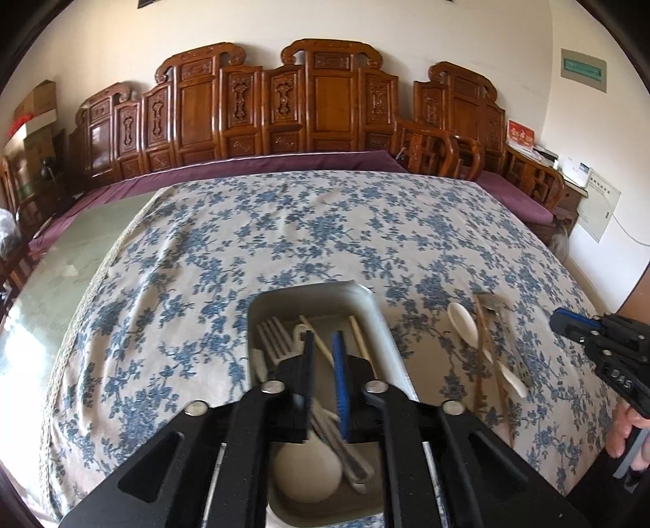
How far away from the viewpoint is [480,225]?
1.560 feet

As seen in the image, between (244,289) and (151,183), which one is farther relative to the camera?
(151,183)

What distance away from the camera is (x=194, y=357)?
0.236 meters

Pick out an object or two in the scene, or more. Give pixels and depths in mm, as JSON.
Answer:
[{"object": "large white spoon", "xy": [307, 471], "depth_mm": 150}, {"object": "white fork", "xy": [276, 337], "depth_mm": 243}, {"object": "dark metal utensil", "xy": [490, 305], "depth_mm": 305}, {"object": "grey tray", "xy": [382, 320], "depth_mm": 220}]

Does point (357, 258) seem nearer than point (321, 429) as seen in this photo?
No

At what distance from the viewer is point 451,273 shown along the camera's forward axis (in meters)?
0.353

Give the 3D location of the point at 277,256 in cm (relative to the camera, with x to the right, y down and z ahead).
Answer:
(-6.9, -3.0, 36.2)

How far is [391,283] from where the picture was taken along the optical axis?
0.332 metres

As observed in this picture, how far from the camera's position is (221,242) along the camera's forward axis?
38.7 centimetres

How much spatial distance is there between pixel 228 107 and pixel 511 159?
169.4 cm

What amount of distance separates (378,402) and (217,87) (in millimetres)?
1422

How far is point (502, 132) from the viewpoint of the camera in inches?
44.50

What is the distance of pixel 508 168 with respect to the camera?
1176 millimetres

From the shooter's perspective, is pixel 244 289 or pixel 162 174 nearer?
pixel 244 289

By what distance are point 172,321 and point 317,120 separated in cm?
117.8

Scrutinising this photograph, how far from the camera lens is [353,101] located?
104.1 cm

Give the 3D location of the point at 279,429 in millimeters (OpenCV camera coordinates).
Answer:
(-14, 48, 67)

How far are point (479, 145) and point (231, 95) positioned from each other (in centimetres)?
115.6
